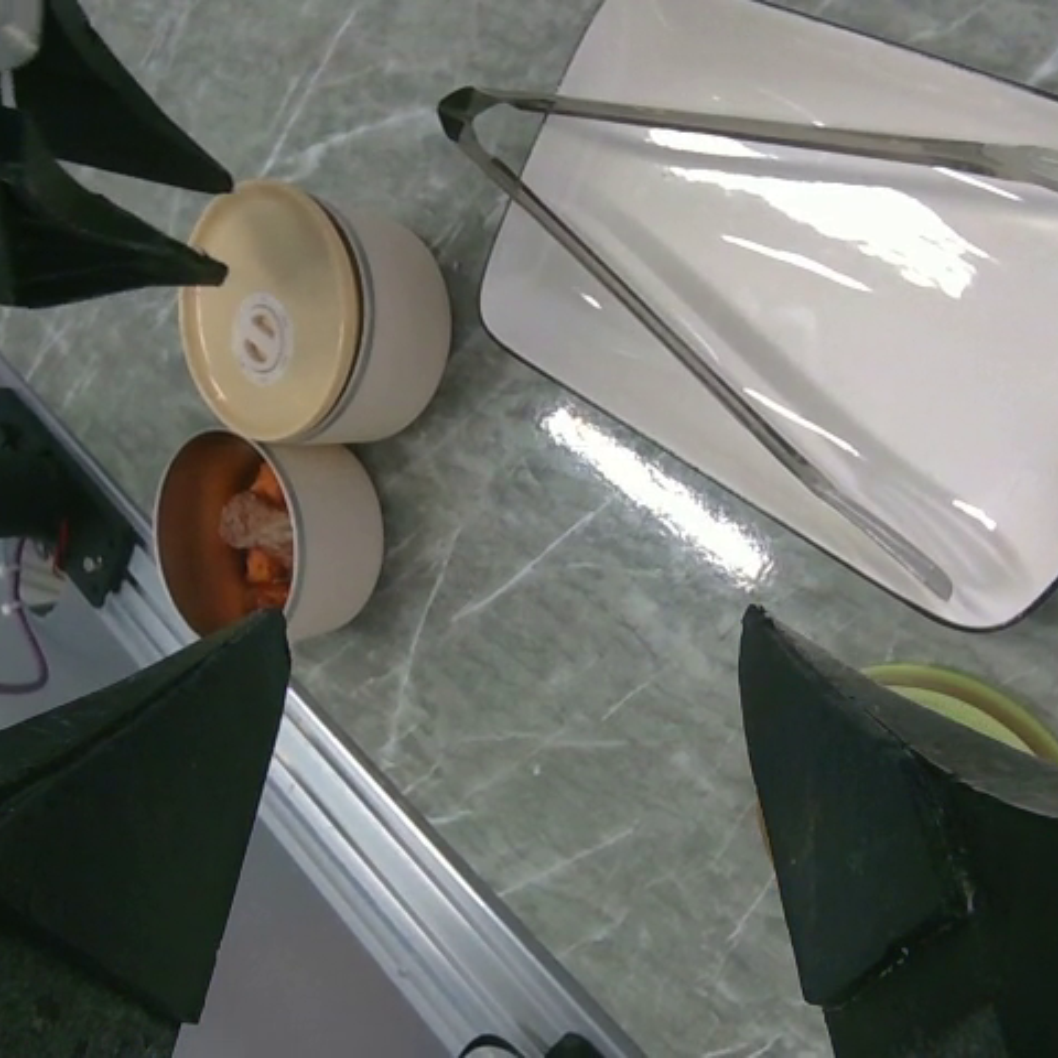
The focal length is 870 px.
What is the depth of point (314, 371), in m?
0.38
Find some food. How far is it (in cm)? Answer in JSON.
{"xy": [254, 523], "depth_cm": 46.5}
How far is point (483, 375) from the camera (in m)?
0.42
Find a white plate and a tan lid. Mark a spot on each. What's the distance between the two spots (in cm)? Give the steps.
White plate: at (986, 353), depth ≈ 28.6 cm
Tan lid: at (270, 340), depth ≈ 39.3 cm
Gap across the image ≈ 27.2 cm
Depth gap = 39.3 - 28.6 = 10.7 cm
Total distance = √(gap across the image² + depth gap²) = √(27.2² + 10.7²) = 29.2 cm
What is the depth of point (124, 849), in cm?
9.1
